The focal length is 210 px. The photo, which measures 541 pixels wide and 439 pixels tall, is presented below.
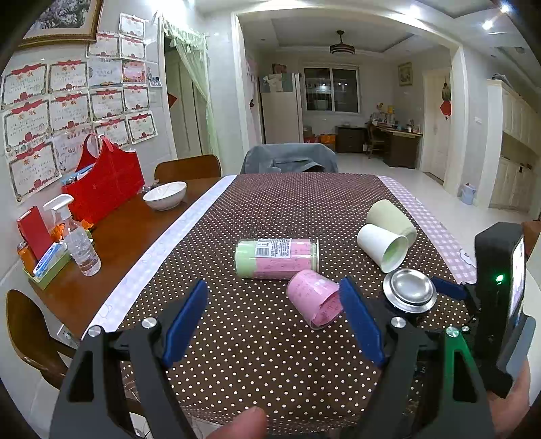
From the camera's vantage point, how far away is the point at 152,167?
1260mm

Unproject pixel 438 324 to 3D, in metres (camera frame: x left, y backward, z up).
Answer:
(-0.255, -0.215, -0.150)

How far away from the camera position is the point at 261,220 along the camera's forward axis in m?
0.530

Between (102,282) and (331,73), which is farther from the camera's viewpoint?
(331,73)

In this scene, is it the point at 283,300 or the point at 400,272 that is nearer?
the point at 400,272

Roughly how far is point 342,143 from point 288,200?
172.62 inches

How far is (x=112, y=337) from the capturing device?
0.200 ft

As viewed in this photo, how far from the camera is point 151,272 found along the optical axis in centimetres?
37.9

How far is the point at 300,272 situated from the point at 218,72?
8.302ft

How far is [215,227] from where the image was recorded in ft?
1.698

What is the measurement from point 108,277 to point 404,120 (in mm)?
5152

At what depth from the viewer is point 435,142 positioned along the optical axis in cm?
278.9

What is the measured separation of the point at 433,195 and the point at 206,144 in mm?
3149

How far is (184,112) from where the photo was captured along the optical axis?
2.009 metres

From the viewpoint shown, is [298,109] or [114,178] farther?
[298,109]

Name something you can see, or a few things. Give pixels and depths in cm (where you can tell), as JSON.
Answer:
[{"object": "pale green cup", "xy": [390, 216], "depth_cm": 37.5}, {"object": "white bowl", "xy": [166, 195]}, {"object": "pink cup", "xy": [312, 297], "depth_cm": 24.8}, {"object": "pink-green can", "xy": [276, 258], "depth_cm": 31.2}, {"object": "white cup", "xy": [382, 246], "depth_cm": 31.4}]

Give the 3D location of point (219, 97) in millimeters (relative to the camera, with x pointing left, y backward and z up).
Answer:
(601, -2037, 1492)

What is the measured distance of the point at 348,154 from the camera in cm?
423.4
